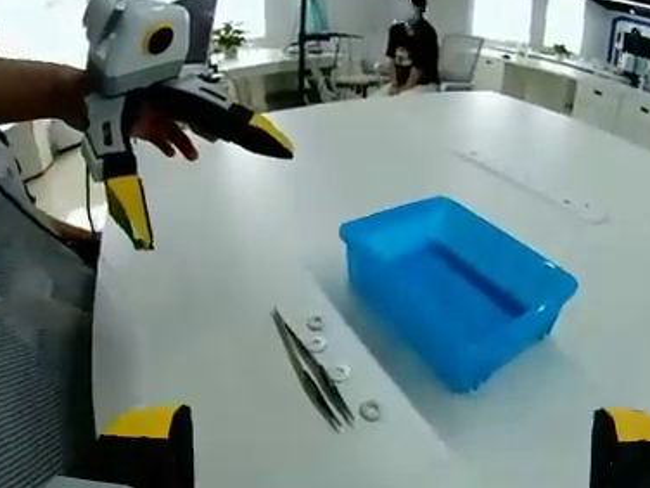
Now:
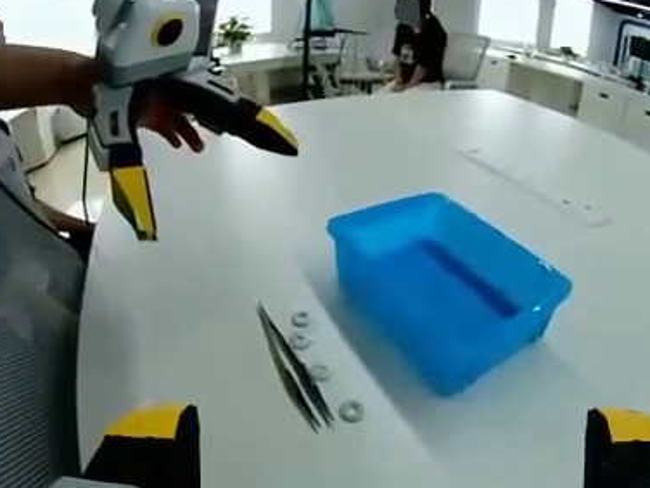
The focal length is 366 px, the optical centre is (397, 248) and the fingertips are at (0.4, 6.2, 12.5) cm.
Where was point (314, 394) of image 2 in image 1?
[333, 394]
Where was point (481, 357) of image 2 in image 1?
[492, 355]
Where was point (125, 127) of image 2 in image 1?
[118, 136]
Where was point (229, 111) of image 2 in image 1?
[222, 118]
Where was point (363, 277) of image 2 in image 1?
[377, 281]
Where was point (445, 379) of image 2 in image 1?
[459, 378]
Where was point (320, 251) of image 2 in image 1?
[328, 256]
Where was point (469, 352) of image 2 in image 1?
[480, 350]
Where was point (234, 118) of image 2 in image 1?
[227, 125]
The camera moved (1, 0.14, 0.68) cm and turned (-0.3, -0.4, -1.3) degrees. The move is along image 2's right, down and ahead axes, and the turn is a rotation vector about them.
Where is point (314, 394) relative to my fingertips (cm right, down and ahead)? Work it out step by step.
Match in image 1: (333, 394)
Lens distortion: too large to triangulate
Depth ≈ 22.1 cm
Right of the camera ≈ -5.4 cm
Down from the camera ≈ 9.5 cm
Offset = (right, down, depth) - fingertips = (-5.4, 9.5, 22.1) - (0.4, 6.2, 12.5) = (-5.8, 3.3, 9.6) cm
Would closing now pinch that exact spot? no
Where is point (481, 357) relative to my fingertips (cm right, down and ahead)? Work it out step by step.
Match in image 1: (492, 355)
Lens distortion: too large to triangulate
Depth ≈ 20.9 cm
Right of the camera ≈ 5.0 cm
Down from the camera ≈ 6.5 cm
Offset = (right, down, depth) - fingertips = (5.0, 6.5, 20.9) - (0.4, 6.2, 12.5) = (4.6, 0.3, 8.4) cm
Would closing now pinch that exact spot? no
